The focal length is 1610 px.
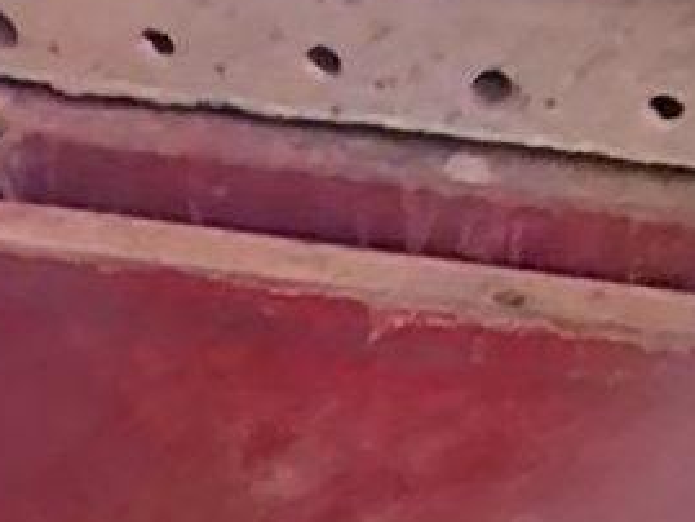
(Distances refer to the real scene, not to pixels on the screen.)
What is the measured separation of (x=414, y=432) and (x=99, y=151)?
0.180 metres

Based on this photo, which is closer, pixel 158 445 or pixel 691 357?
pixel 691 357

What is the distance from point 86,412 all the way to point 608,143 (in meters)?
0.251

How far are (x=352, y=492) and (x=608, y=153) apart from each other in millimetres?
181

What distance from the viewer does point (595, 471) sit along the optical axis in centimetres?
67.3

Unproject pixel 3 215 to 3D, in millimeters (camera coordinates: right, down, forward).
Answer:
(-139, -18, 648)

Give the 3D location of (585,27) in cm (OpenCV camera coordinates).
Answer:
(9.5, -9.4, 65.6)

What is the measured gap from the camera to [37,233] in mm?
637

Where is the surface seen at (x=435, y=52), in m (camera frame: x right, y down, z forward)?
(0.037, -0.087, 0.678)

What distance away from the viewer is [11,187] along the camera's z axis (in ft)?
2.226

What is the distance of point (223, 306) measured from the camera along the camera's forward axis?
25.26 inches

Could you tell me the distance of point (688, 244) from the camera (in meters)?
0.664

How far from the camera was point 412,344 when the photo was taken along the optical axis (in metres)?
0.634

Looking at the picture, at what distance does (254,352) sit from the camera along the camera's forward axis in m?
0.652

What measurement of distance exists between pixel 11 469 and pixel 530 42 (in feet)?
0.955

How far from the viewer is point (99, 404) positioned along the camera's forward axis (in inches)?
26.96

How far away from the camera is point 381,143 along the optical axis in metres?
0.682

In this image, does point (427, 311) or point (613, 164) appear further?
point (613, 164)

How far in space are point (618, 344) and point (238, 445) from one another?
169 mm

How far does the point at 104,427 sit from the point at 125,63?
0.157 meters
